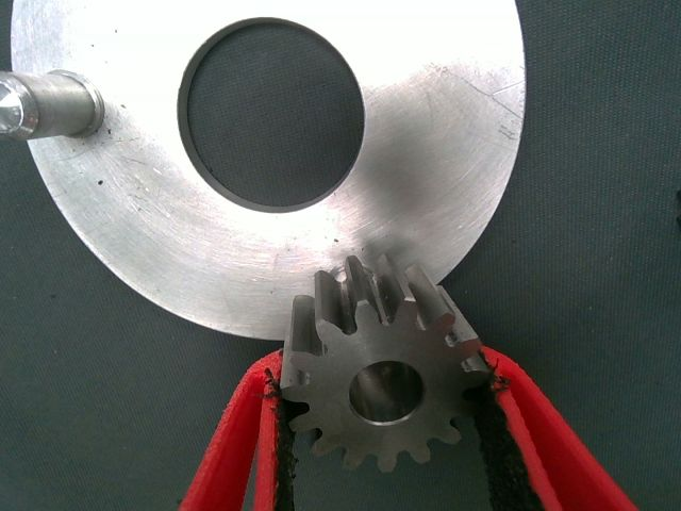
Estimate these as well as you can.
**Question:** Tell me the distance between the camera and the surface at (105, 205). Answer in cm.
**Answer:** 12

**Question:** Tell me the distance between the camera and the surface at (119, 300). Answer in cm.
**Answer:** 14

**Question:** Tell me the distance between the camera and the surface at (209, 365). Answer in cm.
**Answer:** 15

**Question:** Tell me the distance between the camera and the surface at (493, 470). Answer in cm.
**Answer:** 8

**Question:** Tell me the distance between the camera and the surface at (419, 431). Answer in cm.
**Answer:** 8

